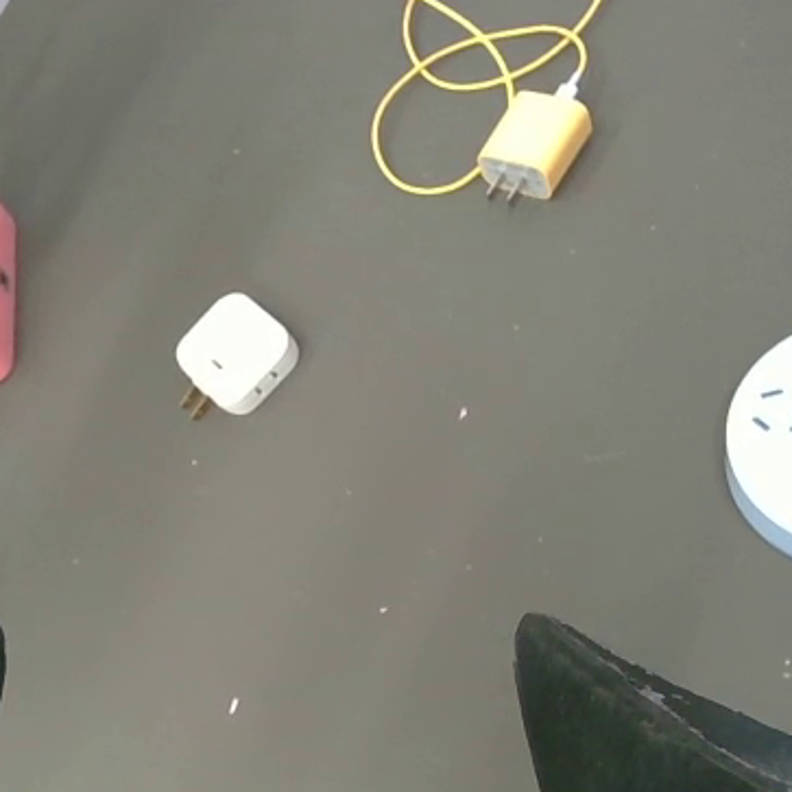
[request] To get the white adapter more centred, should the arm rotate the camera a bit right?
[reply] no
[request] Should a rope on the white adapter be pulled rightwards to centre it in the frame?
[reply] yes
